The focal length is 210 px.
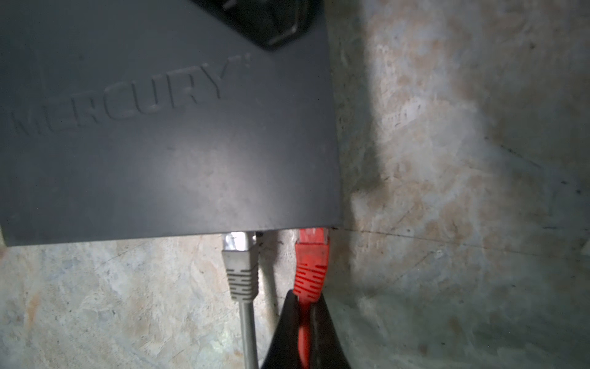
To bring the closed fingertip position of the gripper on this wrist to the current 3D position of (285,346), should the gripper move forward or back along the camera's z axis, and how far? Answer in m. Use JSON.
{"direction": "back", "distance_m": 0.031}

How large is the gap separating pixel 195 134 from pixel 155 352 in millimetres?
131

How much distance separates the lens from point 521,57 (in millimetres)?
75

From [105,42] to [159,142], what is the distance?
3.9 centimetres

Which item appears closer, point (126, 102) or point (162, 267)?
point (126, 102)

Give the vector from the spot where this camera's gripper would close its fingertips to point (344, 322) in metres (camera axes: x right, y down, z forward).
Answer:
(0.021, 0.013, 0.006)

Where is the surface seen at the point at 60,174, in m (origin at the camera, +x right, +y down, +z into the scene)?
(-0.103, -0.003, 0.088)

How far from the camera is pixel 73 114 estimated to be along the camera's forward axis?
3.27 inches

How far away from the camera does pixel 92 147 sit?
8.4 cm

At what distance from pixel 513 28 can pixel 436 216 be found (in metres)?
0.07

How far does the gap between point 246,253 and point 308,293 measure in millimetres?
29

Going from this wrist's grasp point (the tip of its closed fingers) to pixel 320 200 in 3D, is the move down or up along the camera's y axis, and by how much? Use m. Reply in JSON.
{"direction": "up", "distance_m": 0.044}

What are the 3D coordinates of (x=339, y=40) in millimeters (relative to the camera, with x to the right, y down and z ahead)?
(15, -54, 84)

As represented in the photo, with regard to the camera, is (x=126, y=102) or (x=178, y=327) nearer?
(x=126, y=102)

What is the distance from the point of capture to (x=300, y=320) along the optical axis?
0.08 meters

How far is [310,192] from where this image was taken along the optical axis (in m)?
0.07

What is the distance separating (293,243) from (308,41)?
3.03 inches

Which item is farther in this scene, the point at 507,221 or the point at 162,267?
the point at 162,267

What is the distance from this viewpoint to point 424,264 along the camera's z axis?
0.295 feet

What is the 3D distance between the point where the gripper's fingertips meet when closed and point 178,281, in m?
0.07

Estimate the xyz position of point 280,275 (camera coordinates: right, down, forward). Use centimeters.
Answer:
(-1.1, 4.3, 10.2)

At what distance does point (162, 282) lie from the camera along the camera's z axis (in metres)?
0.12

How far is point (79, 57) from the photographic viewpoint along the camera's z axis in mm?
79

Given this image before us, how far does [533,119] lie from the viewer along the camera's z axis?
0.08 m

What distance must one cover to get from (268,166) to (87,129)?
0.08 m
